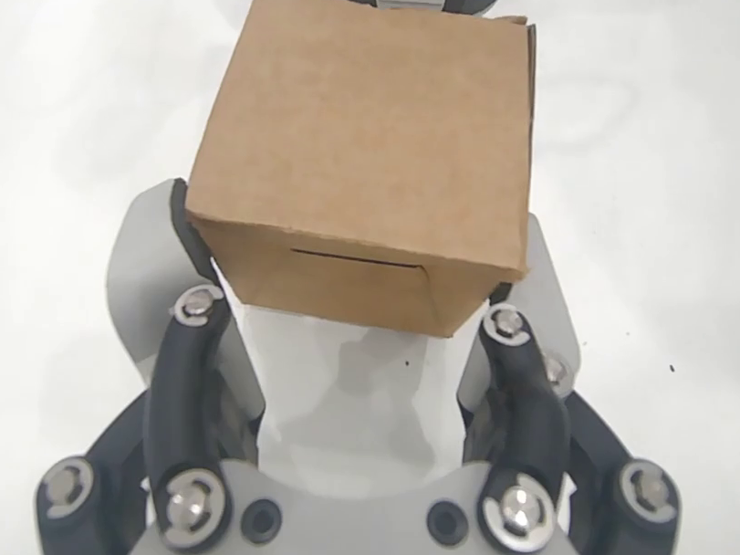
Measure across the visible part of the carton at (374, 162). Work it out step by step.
Physical size ≈ 7.6 cm
Endpoints: (203, 136), (529, 186)
Size in the image = √((529 − 203)² + (186 − 136)²) = 330 px
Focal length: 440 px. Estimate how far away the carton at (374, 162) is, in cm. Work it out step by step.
Distance from the camera = focal length × physical size ÷ size in the image = 440 × 7.6 ÷ 330 = 10.1 cm
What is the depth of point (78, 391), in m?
0.16
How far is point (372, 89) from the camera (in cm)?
10.9
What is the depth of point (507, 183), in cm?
9.7
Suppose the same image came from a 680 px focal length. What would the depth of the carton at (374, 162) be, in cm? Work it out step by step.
Distance from the camera = focal length × physical size ÷ size in the image = 680 × 7.6 ÷ 330 = 15.7 cm
